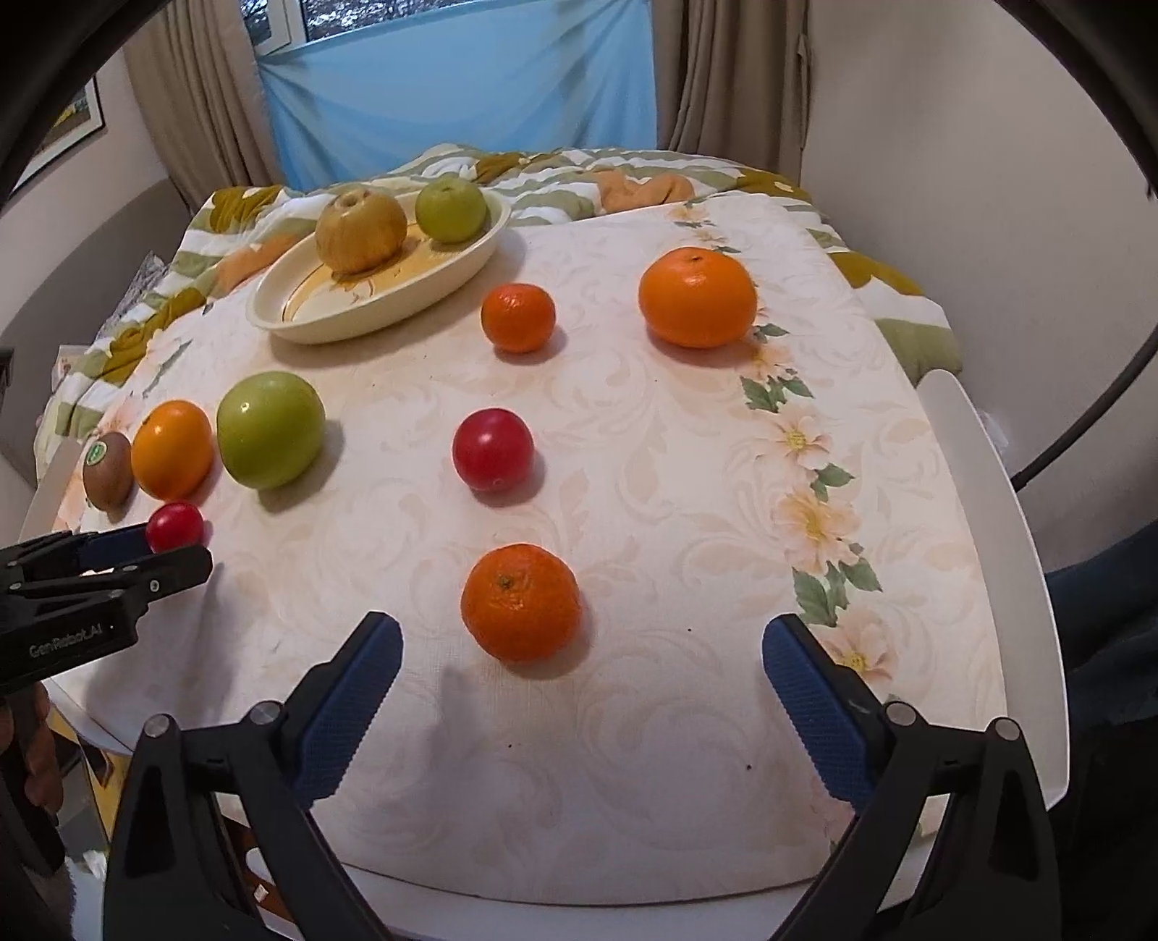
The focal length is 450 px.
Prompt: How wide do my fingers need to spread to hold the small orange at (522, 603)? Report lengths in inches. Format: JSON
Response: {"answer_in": 1.4}

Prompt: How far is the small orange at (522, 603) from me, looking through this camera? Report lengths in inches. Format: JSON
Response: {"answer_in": 4.6}

